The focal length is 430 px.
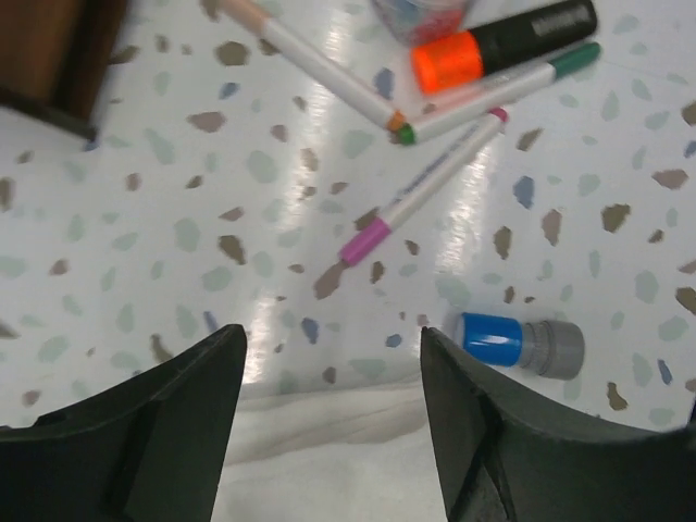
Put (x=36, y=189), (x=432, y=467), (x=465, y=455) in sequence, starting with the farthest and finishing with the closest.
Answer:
(x=36, y=189), (x=432, y=467), (x=465, y=455)

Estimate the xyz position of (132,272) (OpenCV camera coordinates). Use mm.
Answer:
(-129, 5, 245)

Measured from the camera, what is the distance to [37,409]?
24.7cm

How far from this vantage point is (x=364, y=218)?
0.247 meters

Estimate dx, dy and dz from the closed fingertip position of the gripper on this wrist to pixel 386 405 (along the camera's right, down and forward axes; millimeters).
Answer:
(25, 52, 82)

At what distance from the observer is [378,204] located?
247 millimetres

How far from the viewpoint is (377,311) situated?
0.250m

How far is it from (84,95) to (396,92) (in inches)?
6.73

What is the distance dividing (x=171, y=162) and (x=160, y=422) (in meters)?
0.197

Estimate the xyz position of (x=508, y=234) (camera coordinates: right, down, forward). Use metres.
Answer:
(0.091, -0.018, 0.250)

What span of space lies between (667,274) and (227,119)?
10.90 inches

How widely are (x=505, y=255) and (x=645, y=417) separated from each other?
0.134m

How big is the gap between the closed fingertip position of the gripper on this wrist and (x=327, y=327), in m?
0.103

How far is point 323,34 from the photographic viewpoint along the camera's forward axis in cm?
24.1

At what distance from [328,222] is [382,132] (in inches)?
2.39

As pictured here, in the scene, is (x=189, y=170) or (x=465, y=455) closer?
(x=465, y=455)

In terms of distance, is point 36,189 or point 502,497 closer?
point 502,497

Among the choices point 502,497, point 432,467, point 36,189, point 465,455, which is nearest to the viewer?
point 502,497

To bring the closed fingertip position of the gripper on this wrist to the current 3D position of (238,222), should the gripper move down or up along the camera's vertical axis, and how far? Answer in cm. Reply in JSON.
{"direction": "up", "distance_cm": 4.9}

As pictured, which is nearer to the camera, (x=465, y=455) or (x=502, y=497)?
(x=502, y=497)

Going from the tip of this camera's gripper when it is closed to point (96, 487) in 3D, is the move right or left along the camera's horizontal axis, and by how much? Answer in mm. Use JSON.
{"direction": "left", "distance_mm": 29}

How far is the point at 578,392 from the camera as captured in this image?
256mm

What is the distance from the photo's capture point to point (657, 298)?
254mm

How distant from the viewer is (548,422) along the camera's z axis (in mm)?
69

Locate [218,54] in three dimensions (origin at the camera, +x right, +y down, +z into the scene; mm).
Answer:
(-78, -120, 240)

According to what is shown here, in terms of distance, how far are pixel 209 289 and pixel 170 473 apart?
170 millimetres

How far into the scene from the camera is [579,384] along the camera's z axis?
0.255 metres
